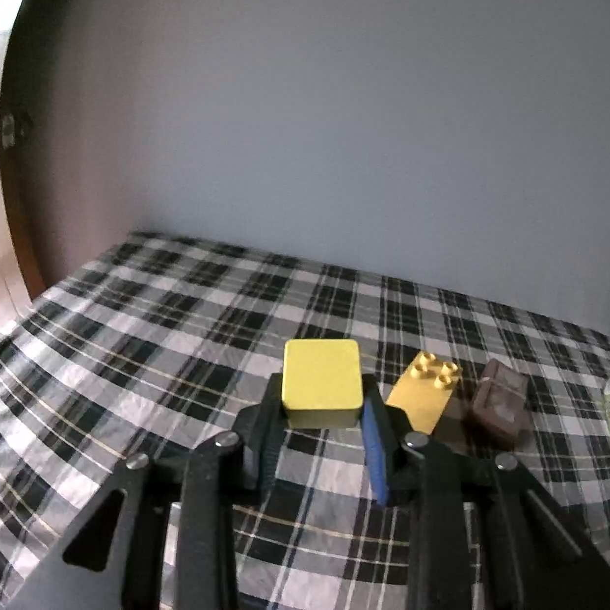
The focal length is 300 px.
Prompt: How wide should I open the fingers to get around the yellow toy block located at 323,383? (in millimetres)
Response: 29 millimetres

